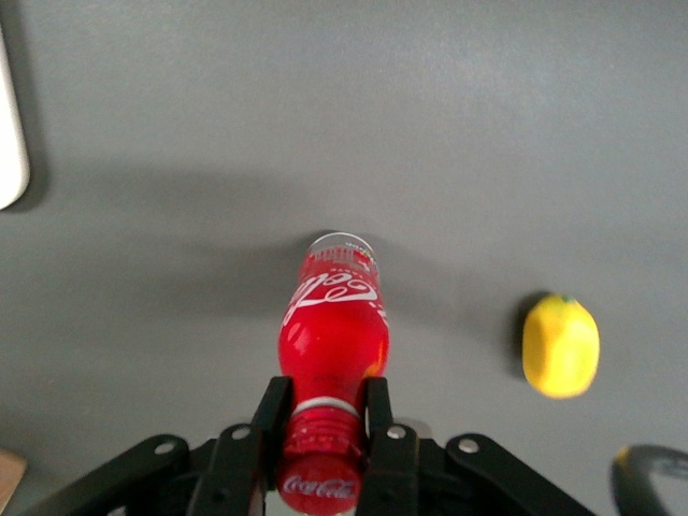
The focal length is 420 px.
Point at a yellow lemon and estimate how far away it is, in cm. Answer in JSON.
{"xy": [560, 347], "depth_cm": 29.0}
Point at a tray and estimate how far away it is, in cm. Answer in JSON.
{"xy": [10, 130], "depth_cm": 27.0}
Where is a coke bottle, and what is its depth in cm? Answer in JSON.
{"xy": [333, 333], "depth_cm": 15.8}
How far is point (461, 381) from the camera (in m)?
0.351
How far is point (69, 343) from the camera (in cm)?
33.1
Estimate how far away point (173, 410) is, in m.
0.355
